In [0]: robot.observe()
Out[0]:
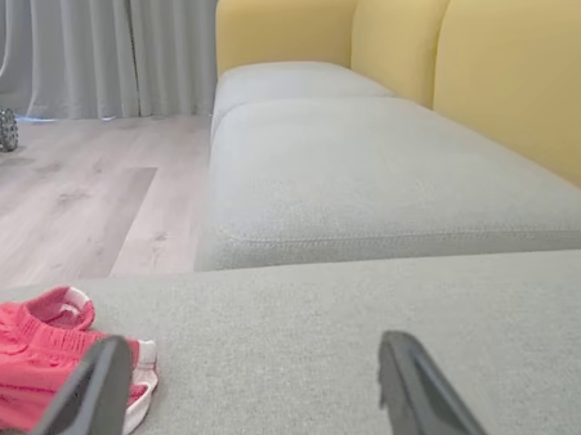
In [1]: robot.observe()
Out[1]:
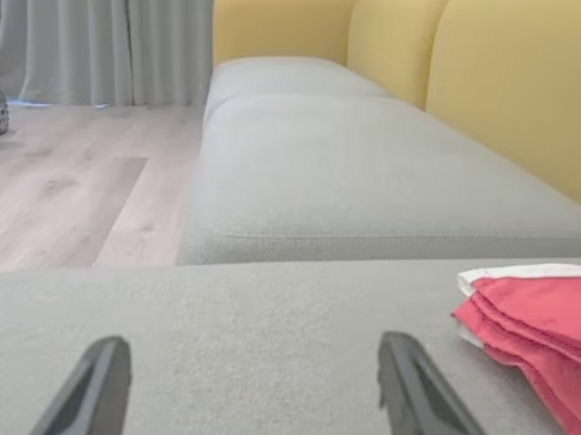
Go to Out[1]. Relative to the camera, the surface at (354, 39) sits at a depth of nine feet.
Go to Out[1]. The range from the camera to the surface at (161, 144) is nine feet.
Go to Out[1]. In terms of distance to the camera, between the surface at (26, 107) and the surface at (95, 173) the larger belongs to the surface at (26, 107).
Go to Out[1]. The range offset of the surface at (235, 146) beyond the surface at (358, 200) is one foot.
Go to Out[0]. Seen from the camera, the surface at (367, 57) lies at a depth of nine feet.
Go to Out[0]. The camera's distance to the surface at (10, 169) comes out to nine feet.
